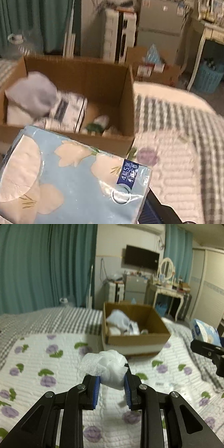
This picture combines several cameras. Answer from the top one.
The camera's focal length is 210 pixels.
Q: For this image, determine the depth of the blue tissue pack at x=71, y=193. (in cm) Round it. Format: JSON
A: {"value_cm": 9}
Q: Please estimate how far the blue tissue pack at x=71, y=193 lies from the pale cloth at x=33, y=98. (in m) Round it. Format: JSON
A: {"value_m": 0.27}
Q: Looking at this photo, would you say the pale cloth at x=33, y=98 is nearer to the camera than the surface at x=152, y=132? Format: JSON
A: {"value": true}
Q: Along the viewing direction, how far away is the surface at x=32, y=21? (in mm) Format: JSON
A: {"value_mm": 1990}
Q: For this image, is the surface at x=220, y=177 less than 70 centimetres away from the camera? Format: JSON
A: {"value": true}
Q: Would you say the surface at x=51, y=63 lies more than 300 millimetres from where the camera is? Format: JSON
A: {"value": true}
